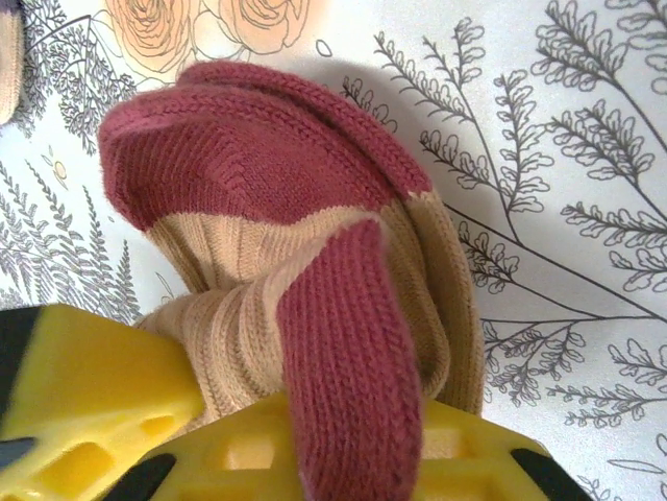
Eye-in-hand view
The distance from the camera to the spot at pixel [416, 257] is 8 cm.
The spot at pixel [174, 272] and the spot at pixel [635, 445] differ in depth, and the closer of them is the spot at pixel [635, 445].
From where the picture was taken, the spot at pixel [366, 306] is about 6 cm away.
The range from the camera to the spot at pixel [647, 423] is 8 cm.
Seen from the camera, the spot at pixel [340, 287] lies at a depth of 7 cm.
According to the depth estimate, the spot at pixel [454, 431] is 7 cm from the camera.
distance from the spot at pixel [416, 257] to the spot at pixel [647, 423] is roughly 6 cm
